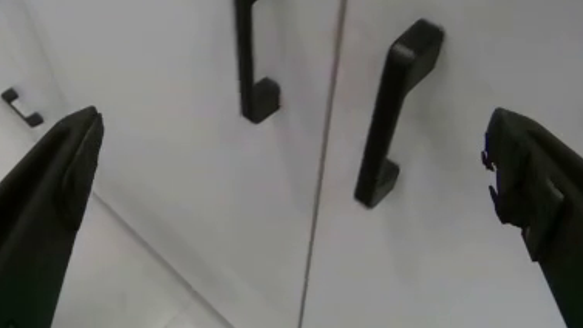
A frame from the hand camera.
Query: Which is nearest the camera out of the spot at 167,71 and the spot at 438,2?
Result: The spot at 438,2.
Query: For this image, determine the depth of the spot at 3,214. Report lengths in centimetres.
Result: 8.4 centimeters.
Query: Along the viewing direction, how far away is the spot at 209,246 (centimetres)?
Result: 53.3 centimeters.
Query: From where this photo was taken, how far away is the spot at 34,181 (centimetres)?
Result: 9.2 centimeters.
Query: What distance separates the spot at 559,47 from the camera (centimetres)?
Result: 14.2 centimeters.
Query: If I'm looking through this camera, how far away is the spot at 146,41 (centimetres)?
Result: 33.9 centimeters.
Query: I want to know how far the spot at 146,41 is from the spot at 209,246. Report lengths in centimetres.
Result: 26.0 centimeters.
